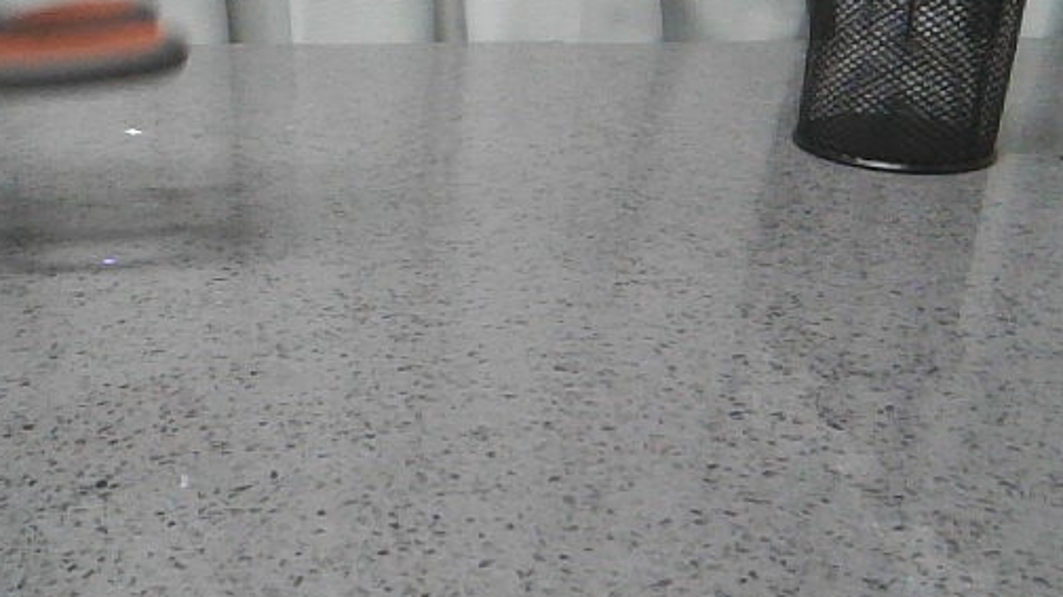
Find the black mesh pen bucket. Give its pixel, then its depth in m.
(916, 79), 0.409 m
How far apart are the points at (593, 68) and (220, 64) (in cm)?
24.4
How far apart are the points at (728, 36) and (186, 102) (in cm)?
36.9
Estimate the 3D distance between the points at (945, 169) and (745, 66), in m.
0.32
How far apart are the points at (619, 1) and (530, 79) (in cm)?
7.4
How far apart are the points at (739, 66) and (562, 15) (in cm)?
14.1
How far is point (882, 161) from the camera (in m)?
0.43
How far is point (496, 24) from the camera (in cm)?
67.3
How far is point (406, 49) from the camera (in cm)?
68.1
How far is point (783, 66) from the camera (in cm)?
71.3
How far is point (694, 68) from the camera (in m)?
0.72
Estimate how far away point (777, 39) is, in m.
0.71
